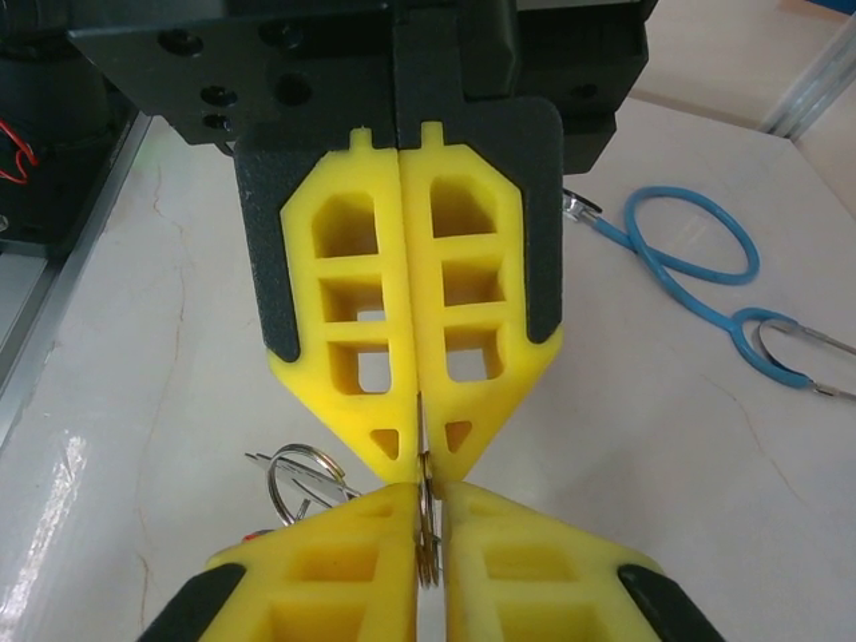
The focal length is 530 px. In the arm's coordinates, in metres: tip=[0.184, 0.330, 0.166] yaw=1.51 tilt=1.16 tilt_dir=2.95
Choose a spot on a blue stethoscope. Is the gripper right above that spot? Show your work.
Blue stethoscope: at (578, 207)
Going straight down, the gripper lands at: (319, 634)
Gap right in the picture: about 0.164 m
Gap up in the picture: about 0.301 m
Picture right, in the arm's axes = (cos(yaw), sin(yaw)) = (cos(1.51), sin(1.51)) = (0.061, 0.998)
Picture up, in the arm's axes = (-sin(yaw), cos(yaw)) = (-0.998, 0.061)
Move = gap right * picture right + gap up * picture up = 0.164 * (0.061, 0.998) + 0.301 * (-0.998, 0.061) = (-0.290, 0.182) m
Target = tip + move = (0.184, 0.330) + (-0.290, 0.182) = (-0.106, 0.512) m
Length of the move = sqrt((-0.290)^2 + 0.182^2) = 0.342 m
Lined up (within 0.02 m)? 0.342 >= 0.02, so no
